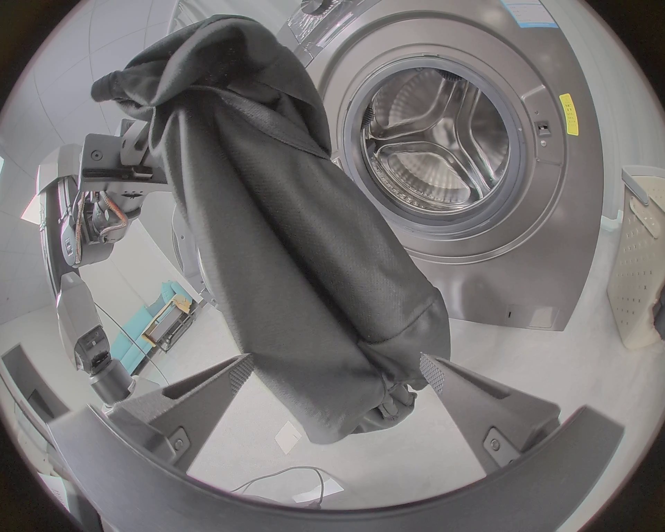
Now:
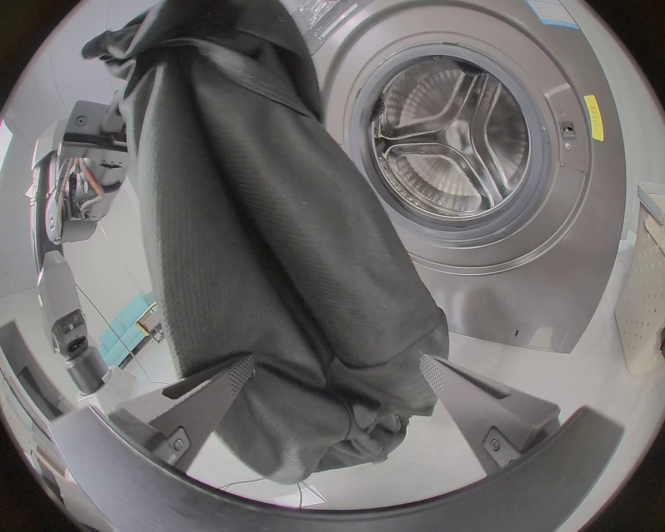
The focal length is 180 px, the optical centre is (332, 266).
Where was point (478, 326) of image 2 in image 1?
[475, 311]
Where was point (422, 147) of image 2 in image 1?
[411, 145]
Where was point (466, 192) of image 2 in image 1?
[456, 185]
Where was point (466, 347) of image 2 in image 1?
[465, 331]
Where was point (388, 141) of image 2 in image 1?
[378, 141]
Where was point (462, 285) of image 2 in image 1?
[458, 273]
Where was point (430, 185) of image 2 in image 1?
[421, 180]
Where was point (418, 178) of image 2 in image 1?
[409, 174]
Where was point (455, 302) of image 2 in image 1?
[454, 290]
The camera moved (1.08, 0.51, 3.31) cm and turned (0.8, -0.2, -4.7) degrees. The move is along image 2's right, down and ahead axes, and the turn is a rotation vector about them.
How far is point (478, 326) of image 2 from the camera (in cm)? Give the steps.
Match in image 1: (475, 311)
Lens distortion: too large to triangulate
Estimated depth ≈ 34.9 cm
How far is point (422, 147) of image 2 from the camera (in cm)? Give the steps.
Match in image 1: (411, 145)
Lens distortion: too large to triangulate
Estimated depth ≈ 44.9 cm
